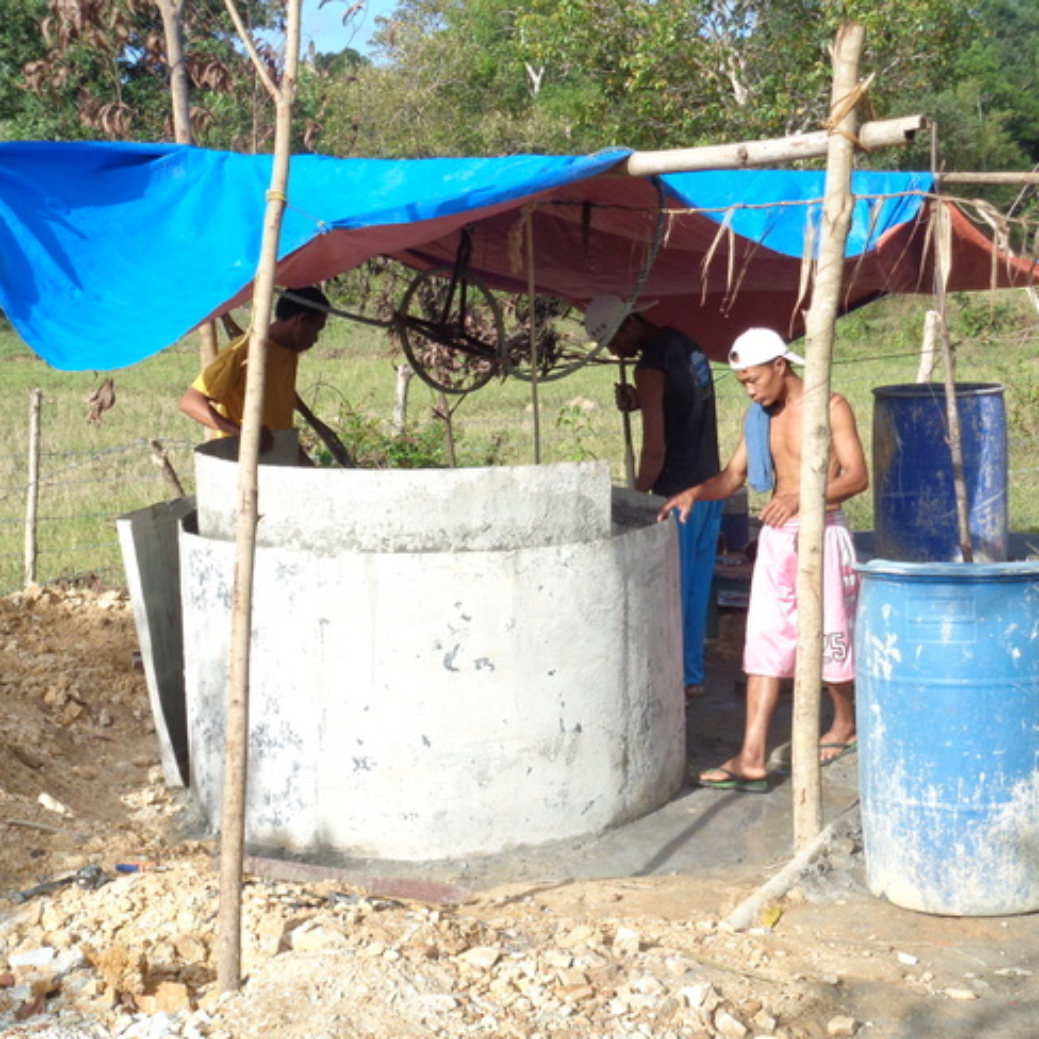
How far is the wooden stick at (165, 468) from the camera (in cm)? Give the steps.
Edge pixels: (150, 439), (179, 497)
True size ≈ 33.3 cm
Apparent size = √((179 - 150)² + (497 - 439)²) = 65 px
Focal length ≈ 1500 px
Depth = focal length × true size / apparent size = 1500 × 33.3 / 65 = 768.5 cm
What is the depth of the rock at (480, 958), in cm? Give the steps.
Edge pixels: (458, 957), (500, 959)
True size ≈ 10.7 cm
Apparent size = √((500 - 458)² + (959 - 957)²) = 42 px
Depth = focal length × true size / apparent size = 1500 × 10.7 / 42 = 382.1 cm
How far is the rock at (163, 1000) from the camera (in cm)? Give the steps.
Edge pixels: (134, 1000), (192, 998)
True size ≈ 14.3 cm
Apparent size = √((192 - 134)² + (1000 - 998)²) = 58 px
Depth = focal length × true size / apparent size = 1500 × 14.3 / 58 = 369.8 cm
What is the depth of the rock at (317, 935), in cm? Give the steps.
Edge pixels: (289, 938), (345, 938)
True size ≈ 14.4 cm
Apparent size = 345 - 289 = 56 px
Depth = focal length × true size / apparent size = 1500 × 14.4 / 56 = 385.7 cm
